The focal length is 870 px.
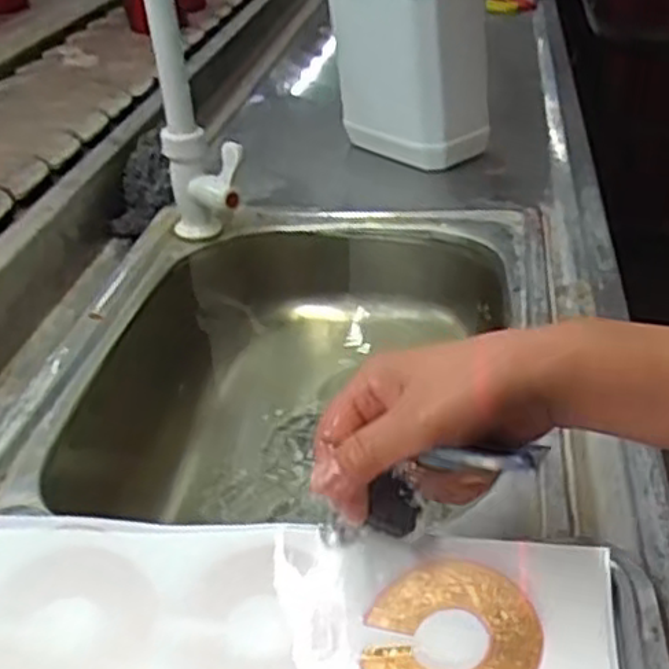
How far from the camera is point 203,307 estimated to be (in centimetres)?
88.7

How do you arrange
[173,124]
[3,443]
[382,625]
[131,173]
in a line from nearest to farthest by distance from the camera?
[382,625]
[3,443]
[173,124]
[131,173]

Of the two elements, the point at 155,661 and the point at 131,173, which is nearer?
the point at 155,661

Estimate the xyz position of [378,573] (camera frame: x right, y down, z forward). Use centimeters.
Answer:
(2.2, 11.8, 42.4)

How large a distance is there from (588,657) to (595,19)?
7.186 ft

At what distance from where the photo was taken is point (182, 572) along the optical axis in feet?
1.468

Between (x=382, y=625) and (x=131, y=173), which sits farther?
(x=131, y=173)

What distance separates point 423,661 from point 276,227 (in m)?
0.540

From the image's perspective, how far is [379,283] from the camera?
32.74 inches

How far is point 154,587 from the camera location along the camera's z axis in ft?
1.456

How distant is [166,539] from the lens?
45.7 cm

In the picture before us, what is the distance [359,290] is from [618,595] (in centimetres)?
49.6

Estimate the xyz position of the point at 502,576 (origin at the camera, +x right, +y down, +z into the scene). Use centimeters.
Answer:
(8.2, 11.9, 41.1)

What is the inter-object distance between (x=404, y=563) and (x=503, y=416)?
9.4 cm

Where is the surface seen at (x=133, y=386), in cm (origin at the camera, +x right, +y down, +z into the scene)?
(-16.2, 4.8, 78.1)

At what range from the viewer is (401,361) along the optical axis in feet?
1.336

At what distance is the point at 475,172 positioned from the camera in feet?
3.058

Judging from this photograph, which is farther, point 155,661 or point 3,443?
point 3,443

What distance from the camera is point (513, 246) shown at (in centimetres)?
76.1

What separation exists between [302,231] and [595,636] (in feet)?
1.806

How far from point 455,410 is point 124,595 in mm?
191

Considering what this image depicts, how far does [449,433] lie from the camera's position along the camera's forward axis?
1.267 feet

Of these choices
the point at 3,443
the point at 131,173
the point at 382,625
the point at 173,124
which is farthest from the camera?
the point at 131,173
